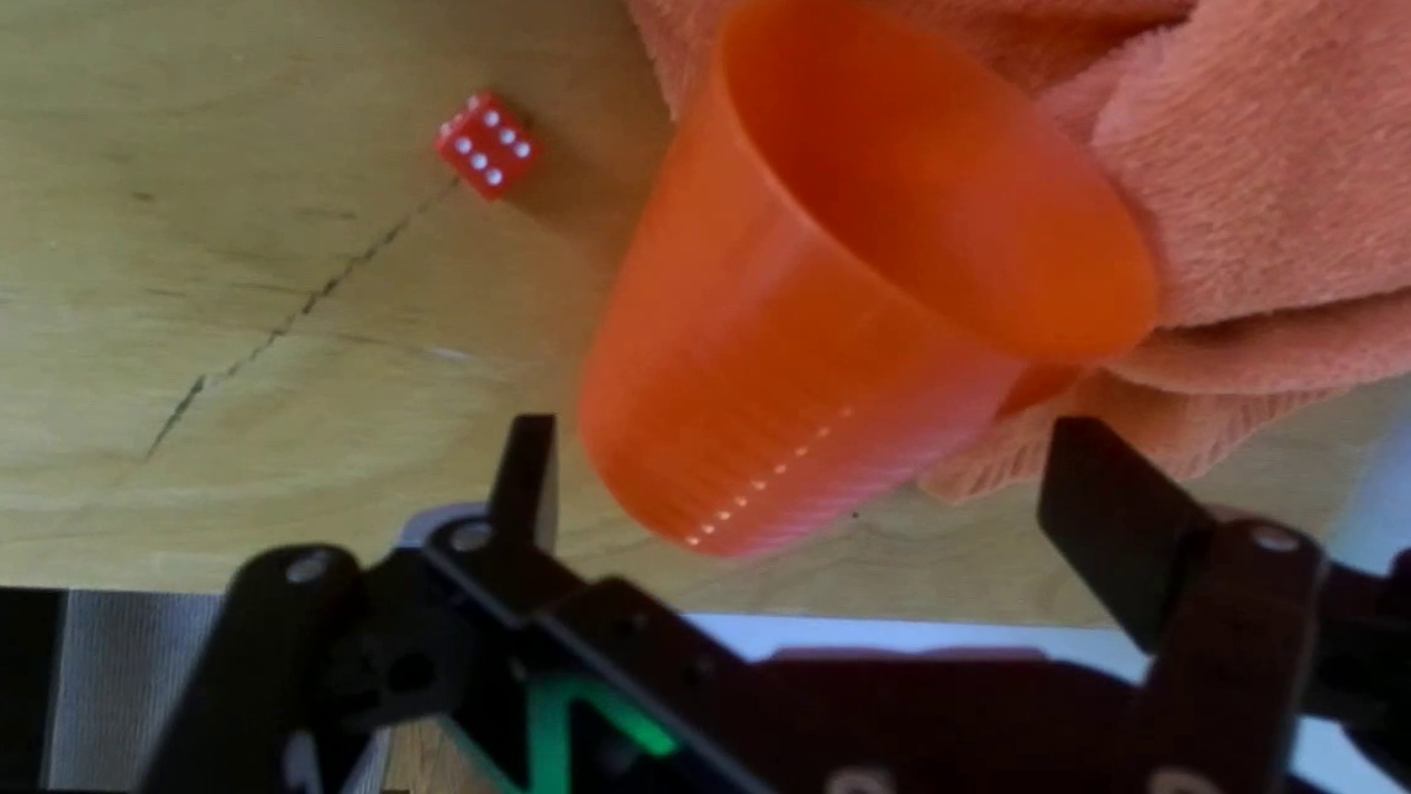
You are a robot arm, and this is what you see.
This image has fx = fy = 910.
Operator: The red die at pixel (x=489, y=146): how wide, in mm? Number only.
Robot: 17
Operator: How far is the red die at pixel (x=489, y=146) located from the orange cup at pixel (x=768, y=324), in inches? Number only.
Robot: 2.9
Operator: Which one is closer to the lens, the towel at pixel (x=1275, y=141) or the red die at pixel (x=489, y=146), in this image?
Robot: towel
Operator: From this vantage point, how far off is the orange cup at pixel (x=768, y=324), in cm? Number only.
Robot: 12.3
